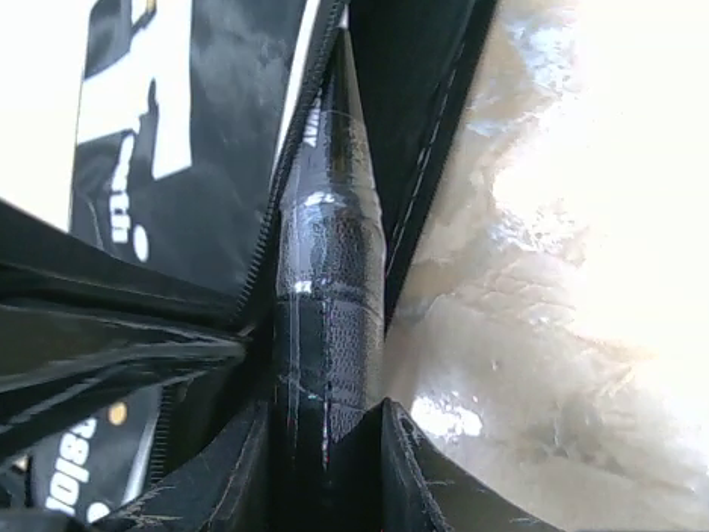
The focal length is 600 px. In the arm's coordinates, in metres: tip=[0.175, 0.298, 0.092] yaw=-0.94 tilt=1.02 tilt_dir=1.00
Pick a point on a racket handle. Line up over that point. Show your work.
Racket handle: at (324, 321)
Spot straight below the gripper: (437, 402)
Offset right in the picture: about 0.009 m (measured parallel to the ground, though from here the point appears left of the landing spot)
Offset up in the picture: about 0.023 m
Picture right, in the arm's axes = (cos(yaw), sin(yaw)) = (cos(-0.94), sin(-0.94)) = (0.590, -0.808)
Picture up, in the arm's axes = (-sin(yaw), cos(yaw)) = (0.808, 0.590)
Move = offset right * picture right + offset up * picture up = 0.009 * (0.590, -0.808) + 0.023 * (0.808, 0.590) = (0.024, 0.006) m
Target = tip + move = (0.175, 0.298) + (0.024, 0.006) = (0.199, 0.304) m
Length of the move = sqrt(0.024^2 + 0.006^2) = 0.025 m
Lined up already (within 0.02 m)? 0.025 >= 0.02, so no
